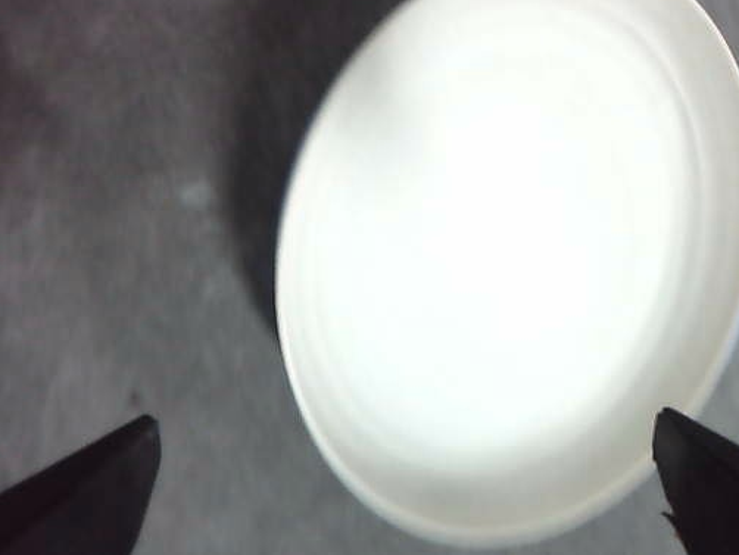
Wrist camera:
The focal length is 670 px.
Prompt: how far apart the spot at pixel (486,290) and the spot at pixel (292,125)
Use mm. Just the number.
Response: 92

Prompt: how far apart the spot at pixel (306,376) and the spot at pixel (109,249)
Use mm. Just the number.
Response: 71

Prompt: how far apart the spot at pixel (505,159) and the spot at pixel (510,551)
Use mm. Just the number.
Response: 171

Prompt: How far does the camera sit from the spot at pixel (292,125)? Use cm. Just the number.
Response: 21.8

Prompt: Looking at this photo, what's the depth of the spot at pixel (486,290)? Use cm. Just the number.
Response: 24.7

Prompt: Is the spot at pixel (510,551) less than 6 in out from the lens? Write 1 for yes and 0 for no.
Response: 0

